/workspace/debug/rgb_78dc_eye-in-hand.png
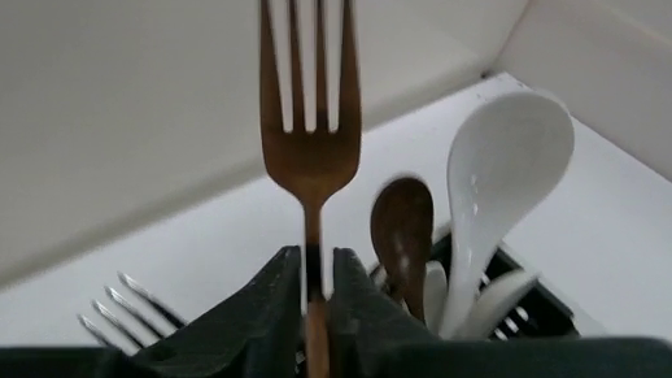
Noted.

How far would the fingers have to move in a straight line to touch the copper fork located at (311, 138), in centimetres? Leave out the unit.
3.5
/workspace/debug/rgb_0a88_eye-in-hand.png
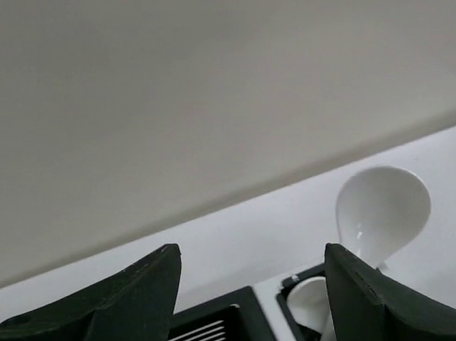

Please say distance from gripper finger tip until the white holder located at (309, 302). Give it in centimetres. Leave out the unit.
15.2
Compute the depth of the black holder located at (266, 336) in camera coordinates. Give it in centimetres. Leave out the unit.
25.6
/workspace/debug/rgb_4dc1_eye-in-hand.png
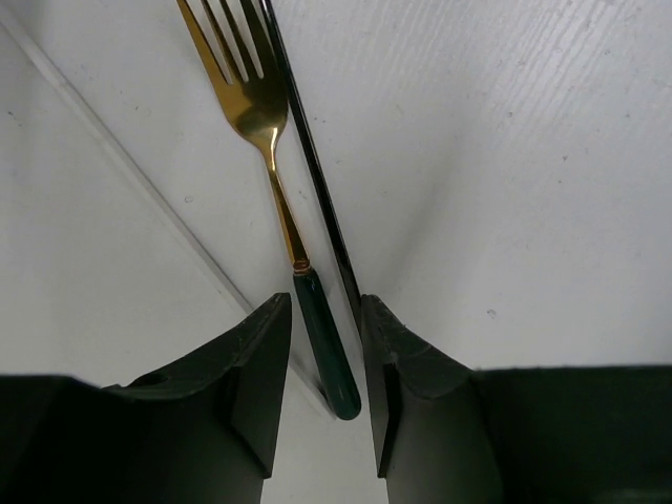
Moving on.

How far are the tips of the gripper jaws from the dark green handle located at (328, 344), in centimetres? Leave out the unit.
4.0
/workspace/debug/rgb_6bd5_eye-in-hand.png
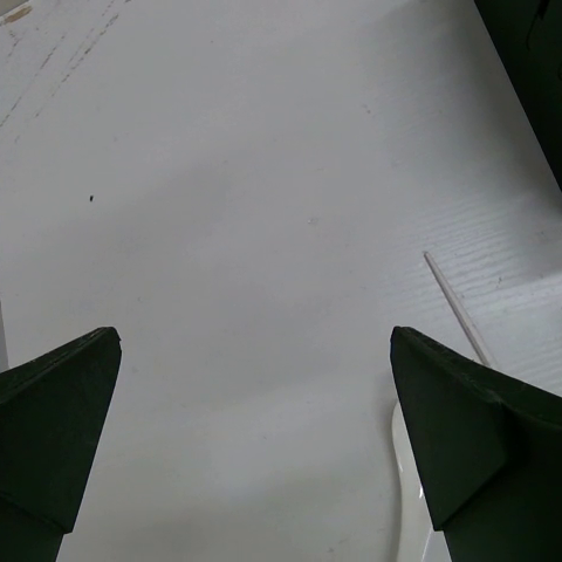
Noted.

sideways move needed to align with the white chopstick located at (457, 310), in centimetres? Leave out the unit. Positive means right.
11.4
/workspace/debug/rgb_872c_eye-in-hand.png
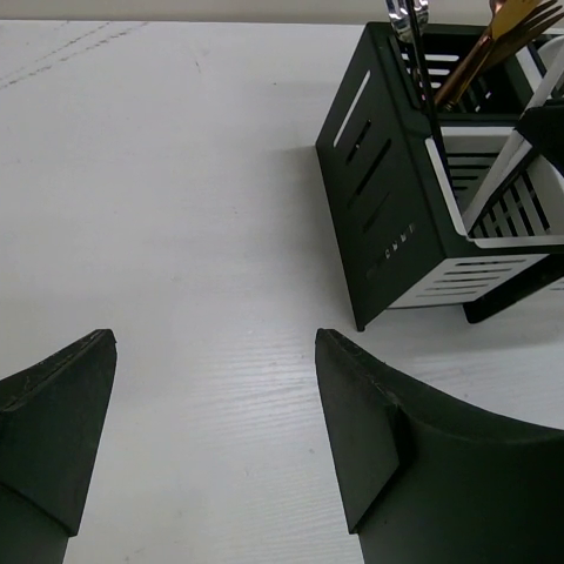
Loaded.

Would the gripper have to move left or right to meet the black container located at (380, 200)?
right
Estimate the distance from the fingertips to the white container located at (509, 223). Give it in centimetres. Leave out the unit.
27.4
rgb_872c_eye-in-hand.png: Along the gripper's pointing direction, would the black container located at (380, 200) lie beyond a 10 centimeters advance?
yes
